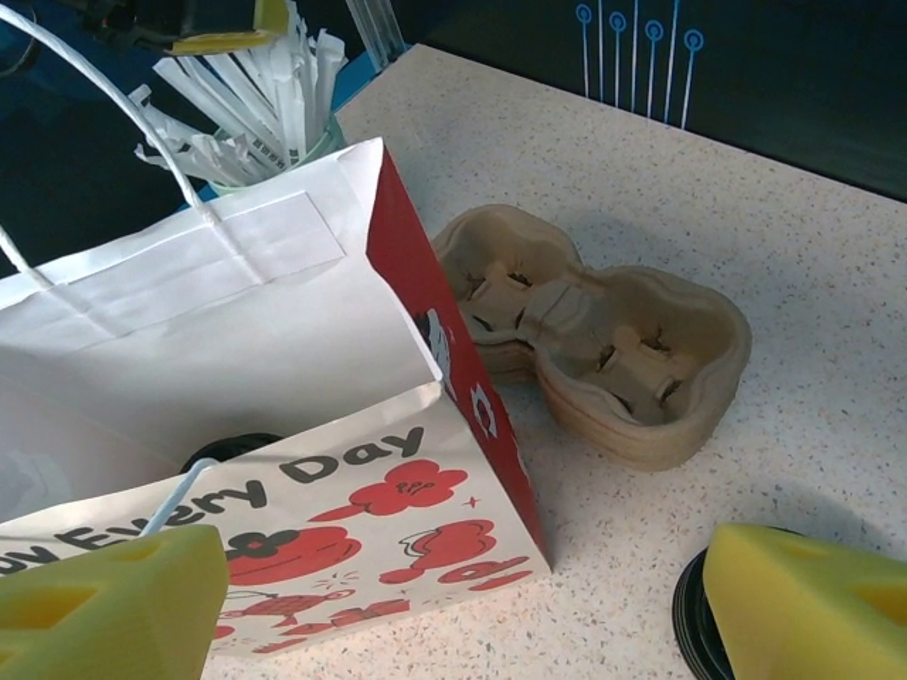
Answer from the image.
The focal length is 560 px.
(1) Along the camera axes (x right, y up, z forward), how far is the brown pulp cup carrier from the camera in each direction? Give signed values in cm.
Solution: [11.5, -0.5, 35.7]
